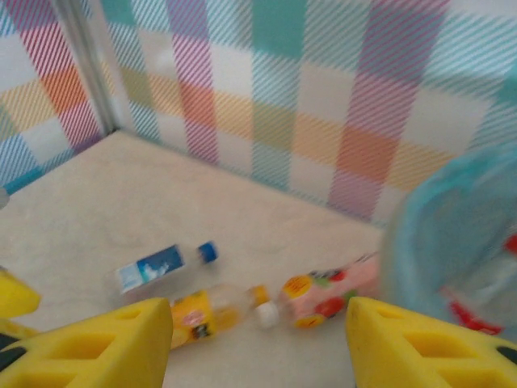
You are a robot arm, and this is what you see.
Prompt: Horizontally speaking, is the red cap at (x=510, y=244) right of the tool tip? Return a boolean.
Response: true

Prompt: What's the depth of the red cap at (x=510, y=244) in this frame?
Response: 28.4cm

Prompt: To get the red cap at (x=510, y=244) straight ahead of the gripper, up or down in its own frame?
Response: down

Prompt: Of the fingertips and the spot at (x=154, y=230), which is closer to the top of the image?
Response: the spot at (x=154, y=230)

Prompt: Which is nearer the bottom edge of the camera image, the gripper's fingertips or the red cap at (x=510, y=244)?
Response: the gripper's fingertips

